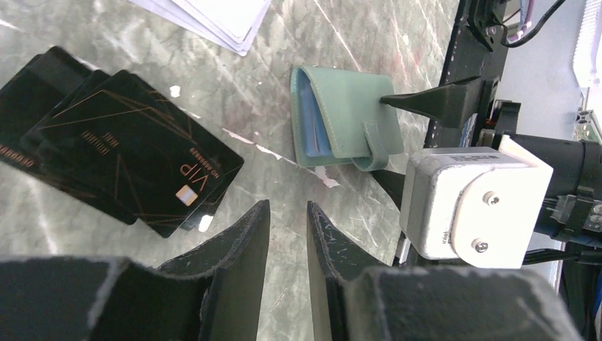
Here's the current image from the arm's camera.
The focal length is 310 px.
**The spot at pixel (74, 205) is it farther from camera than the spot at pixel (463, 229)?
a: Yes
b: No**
a

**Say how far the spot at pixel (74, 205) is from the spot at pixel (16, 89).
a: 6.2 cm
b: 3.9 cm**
a

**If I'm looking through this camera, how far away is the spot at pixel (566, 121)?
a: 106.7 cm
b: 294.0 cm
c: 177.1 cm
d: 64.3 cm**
d

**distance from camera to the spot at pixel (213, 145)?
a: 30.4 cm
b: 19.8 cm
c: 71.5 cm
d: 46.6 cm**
b

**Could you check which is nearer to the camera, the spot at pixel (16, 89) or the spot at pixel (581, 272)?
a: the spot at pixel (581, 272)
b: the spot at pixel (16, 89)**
b

